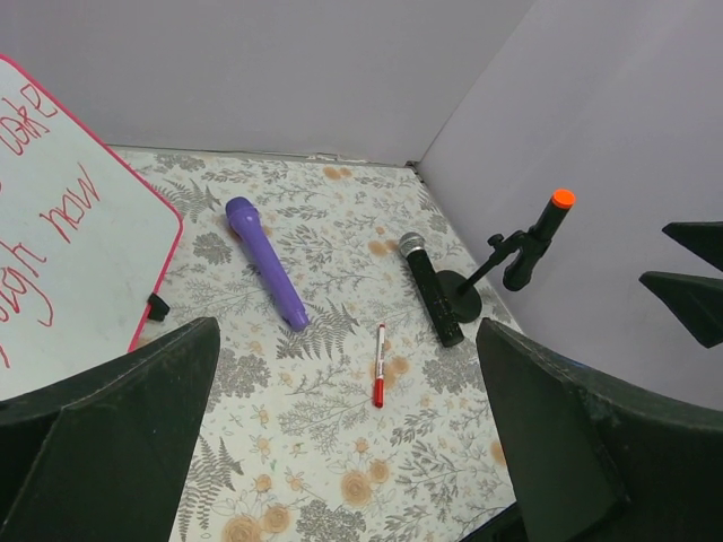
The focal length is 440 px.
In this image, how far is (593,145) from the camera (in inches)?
31.08

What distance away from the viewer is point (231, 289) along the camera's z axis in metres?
0.632

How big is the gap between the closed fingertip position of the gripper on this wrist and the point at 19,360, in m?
0.380

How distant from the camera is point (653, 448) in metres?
0.063

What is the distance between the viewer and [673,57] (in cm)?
68.4

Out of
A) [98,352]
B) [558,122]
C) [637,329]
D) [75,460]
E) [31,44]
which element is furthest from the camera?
[558,122]

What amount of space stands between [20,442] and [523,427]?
10.3 centimetres

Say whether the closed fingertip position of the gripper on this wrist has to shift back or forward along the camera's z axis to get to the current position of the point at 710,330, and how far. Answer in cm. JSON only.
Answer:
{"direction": "forward", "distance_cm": 23.3}

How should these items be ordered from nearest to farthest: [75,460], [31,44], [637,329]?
[75,460] → [31,44] → [637,329]

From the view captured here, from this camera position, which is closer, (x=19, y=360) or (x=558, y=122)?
(x=19, y=360)

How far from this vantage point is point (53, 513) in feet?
0.231

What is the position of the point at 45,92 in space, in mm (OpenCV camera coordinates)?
(-344, -205, 491)

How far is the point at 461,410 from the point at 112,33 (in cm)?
73.8

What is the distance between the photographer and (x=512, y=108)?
0.909 m

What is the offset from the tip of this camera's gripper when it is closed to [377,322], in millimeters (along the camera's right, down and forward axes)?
(42, 59, 571)

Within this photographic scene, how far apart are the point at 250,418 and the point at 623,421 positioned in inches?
20.16

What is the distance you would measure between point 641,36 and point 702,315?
564 millimetres

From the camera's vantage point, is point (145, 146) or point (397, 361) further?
point (145, 146)

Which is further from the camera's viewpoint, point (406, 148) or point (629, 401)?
point (406, 148)

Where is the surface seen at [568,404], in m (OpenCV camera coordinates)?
(0.043, 0.026, 0.088)

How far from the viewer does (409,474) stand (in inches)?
22.88

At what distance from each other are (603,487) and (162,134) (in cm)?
81.6

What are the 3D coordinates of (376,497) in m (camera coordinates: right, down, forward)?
(0.030, 0.273, 0.542)

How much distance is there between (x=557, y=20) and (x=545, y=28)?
0.025 meters

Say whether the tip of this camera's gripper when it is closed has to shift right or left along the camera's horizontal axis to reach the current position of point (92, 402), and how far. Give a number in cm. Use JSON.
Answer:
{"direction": "left", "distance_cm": 4.5}

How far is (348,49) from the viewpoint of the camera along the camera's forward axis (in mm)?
774

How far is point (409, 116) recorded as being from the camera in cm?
98.0
